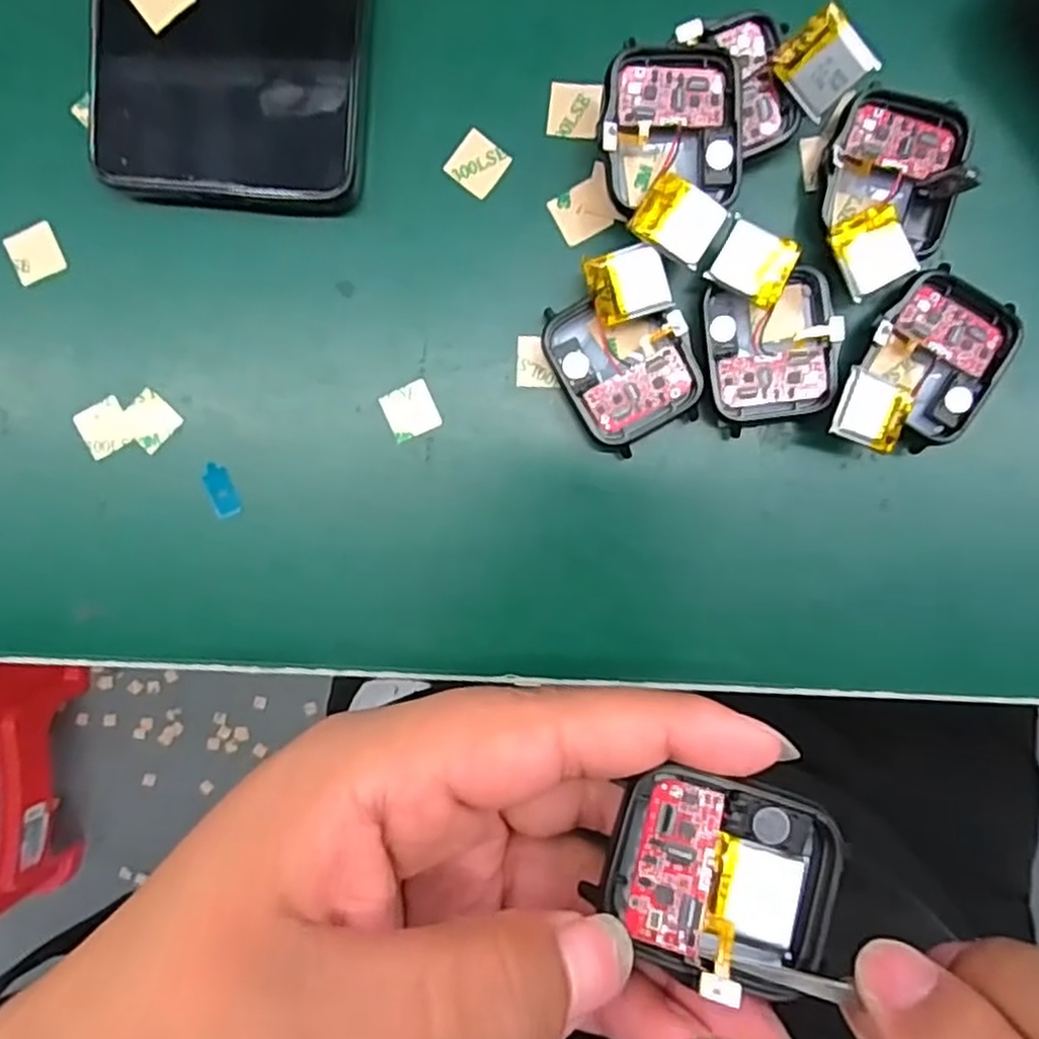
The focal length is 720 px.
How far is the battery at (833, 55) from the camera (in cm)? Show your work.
Edges: (788, 93), (857, 32)
Physical size ≈ 2.4 cm
Size in the image = √((857 − 788)² + (93 − 32)²) = 92 px
Depth = focal length × physical size ÷ size in the image = 720 × 2.4 ÷ 92 = 18.8 cm
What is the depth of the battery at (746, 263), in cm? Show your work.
Edges: (722, 245), (788, 280)
Physical size ≈ 2.1 cm
Size in the image = √((788 − 722)² + (280 − 245)²) = 75 px
Depth = focal length × physical size ÷ size in the image = 720 × 2.1 ÷ 75 = 20.2 cm
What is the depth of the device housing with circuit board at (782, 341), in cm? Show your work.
Edges: (795, 267), (795, 418)
Physical size ≈ 4.4 cm
Size in the image = 418 − 267 = 151 px
Depth = focal length × physical size ÷ size in the image = 720 × 4.4 ÷ 151 = 21.0 cm
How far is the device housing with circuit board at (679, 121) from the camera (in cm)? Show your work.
Edges: (629, 44), (629, 218)
Physical size ≈ 4.8 cm
Size in the image = 218 − 44 = 174 px
Depth = focal length × physical size ÷ size in the image = 720 × 4.8 ÷ 174 = 19.9 cm
